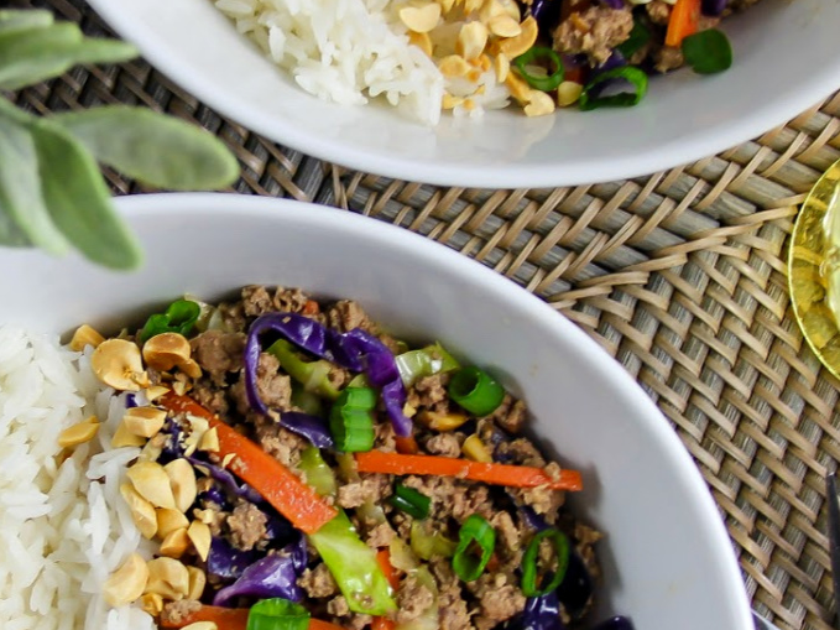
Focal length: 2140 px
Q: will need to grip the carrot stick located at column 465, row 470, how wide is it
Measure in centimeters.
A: 0.5
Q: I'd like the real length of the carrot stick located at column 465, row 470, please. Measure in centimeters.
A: 5.5
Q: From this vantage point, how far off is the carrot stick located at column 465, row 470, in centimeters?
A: 50.7
